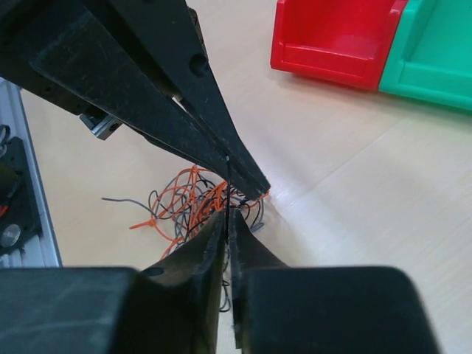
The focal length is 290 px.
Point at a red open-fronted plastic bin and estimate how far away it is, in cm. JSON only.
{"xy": [336, 40], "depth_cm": 34.8}
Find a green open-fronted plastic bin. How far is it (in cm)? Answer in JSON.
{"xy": [428, 66], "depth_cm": 24.7}
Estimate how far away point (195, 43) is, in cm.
11.0
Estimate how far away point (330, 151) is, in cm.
29.1
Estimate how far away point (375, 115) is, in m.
0.29
